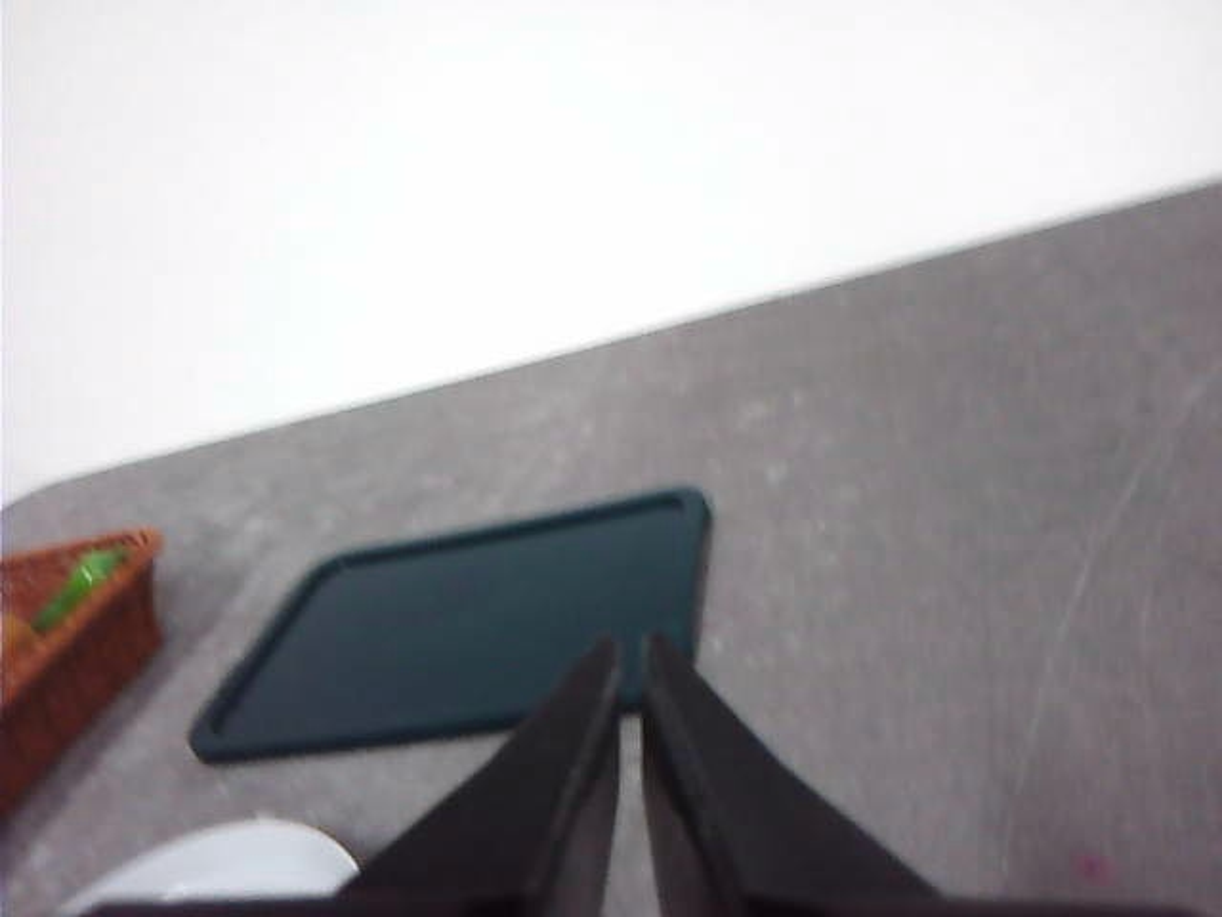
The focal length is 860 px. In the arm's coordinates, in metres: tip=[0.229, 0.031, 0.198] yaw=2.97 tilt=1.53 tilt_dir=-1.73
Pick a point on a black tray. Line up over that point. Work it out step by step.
Black tray: at (457, 631)
Going straight down, the gripper lands: below the image
Gap right in the image ≈ -0.147 m
Gap up in the image ≈ 0.271 m
Image right, in the arm's axes = (cos(yaw), sin(yaw)) = (cos(2.97), sin(2.97)) = (-0.985, 0.171)
Image up, in the arm's axes = (-sin(yaw), cos(yaw)) = (-0.171, -0.985)
Move = gap right · image right + gap up · image up = -0.147 · (-0.985, 0.171) + 0.271 · (-0.171, -0.985) = (0.098, -0.292) m
New position = tip + move = (0.229, 0.031) + (0.098, -0.292) = (0.327, -0.261) m
Distance to move = √(0.098² + (-0.292)²) = 0.308 m
Already lined up (within 0.02 m)? 0.308 ≥ 0.02, so no
